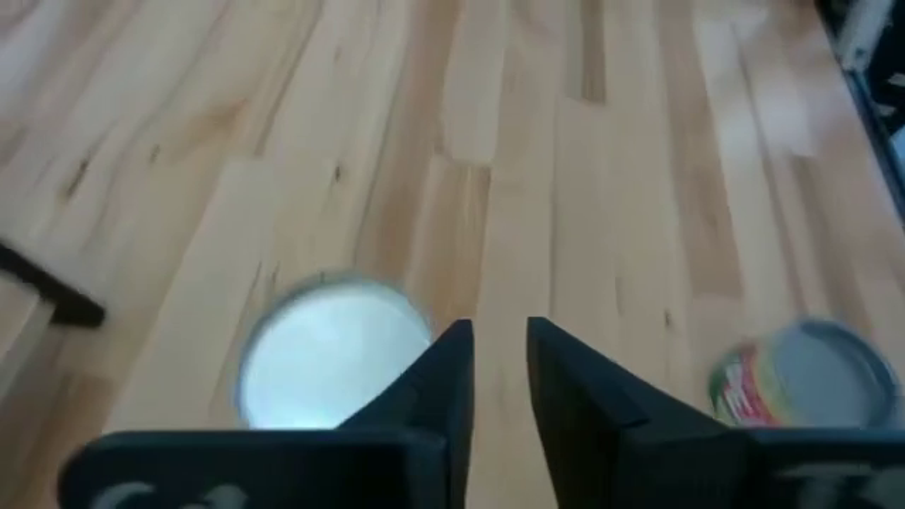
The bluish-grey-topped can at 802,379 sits 20.0cm from the gripper's fingertips.
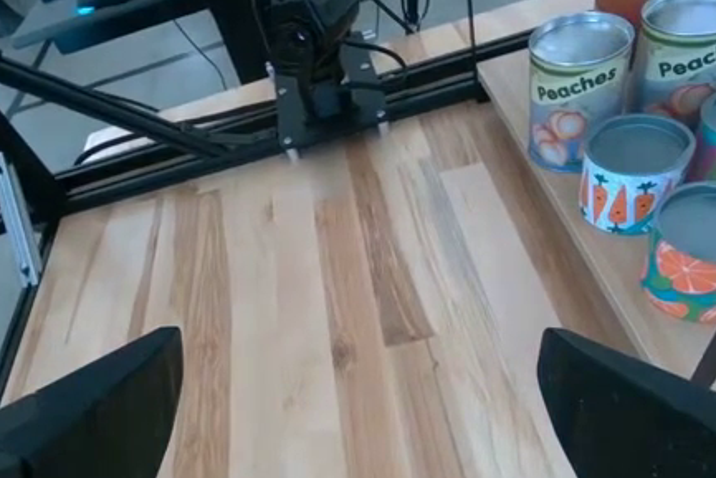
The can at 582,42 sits 36.7cm from the gripper's fingertips.
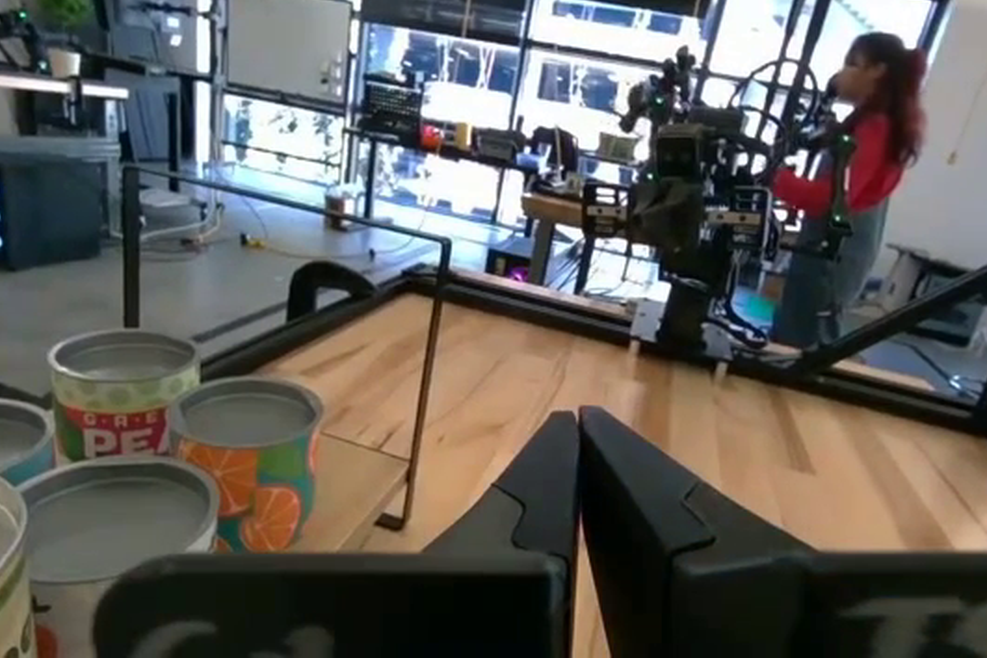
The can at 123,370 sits 27.2cm from the gripper's fingertips.
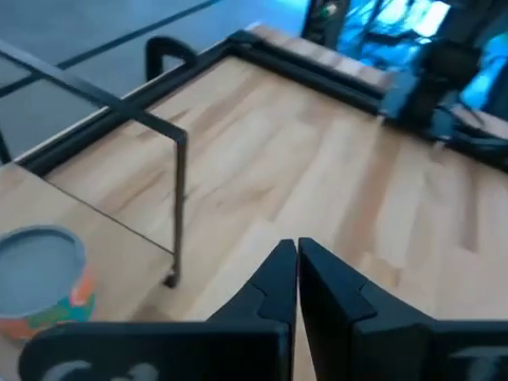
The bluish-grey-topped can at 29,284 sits 18.6cm from the gripper's fingertips.
